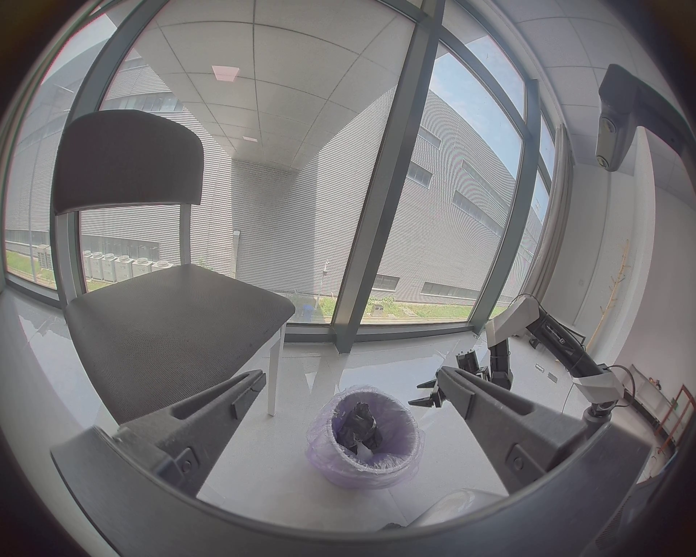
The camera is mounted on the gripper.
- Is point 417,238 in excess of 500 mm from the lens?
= yes
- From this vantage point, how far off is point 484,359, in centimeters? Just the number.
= 119.0
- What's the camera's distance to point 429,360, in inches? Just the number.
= 41.5
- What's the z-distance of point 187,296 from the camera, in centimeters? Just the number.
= 29.2
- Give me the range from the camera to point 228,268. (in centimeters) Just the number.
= 72.5
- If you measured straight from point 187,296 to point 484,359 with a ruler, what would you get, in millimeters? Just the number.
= 1720
